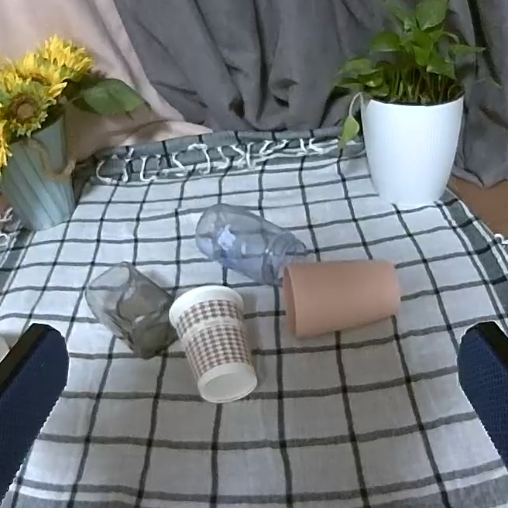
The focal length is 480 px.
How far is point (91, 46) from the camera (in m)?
0.69
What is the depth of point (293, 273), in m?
0.44
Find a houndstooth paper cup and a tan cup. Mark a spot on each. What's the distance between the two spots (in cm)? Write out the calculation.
Houndstooth paper cup: at (205, 316), depth ≈ 41.5 cm
Tan cup: at (325, 295), depth ≈ 42.8 cm
Difference in the image plane ≈ 11.0 cm
Depth difference = 42.8 − 41.5 = 1.3 cm
Total distance = √(difference in the image plane² + depth difference²) = √(11.0² + 1.3²) = 11.1 cm
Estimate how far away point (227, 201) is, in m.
0.70
